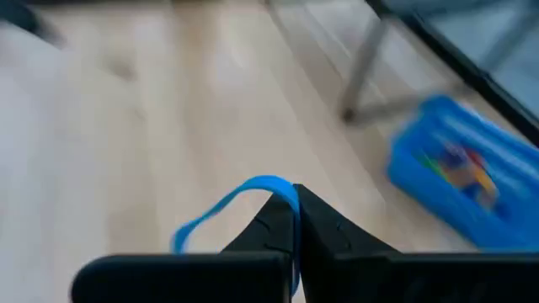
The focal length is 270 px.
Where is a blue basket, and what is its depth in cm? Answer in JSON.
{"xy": [500, 228], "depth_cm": 23.6}
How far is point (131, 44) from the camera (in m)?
0.423
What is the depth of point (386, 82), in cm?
41.2
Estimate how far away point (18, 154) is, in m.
0.302
